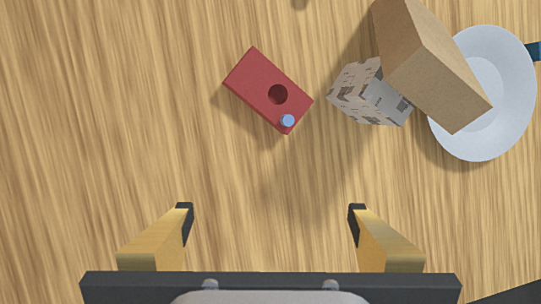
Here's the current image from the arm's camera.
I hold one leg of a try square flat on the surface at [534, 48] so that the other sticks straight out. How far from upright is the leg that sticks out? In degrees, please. 89
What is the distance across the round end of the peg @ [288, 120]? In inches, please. 0.6
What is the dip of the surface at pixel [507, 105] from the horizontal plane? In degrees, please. 23
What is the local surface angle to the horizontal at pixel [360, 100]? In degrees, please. 89
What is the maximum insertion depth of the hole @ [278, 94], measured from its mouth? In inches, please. 0.7
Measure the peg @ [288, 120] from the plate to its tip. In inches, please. 0.5
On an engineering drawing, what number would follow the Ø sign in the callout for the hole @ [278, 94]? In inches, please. 1.0
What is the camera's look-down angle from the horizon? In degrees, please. 74
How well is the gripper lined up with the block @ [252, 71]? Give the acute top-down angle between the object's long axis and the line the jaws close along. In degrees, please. 39
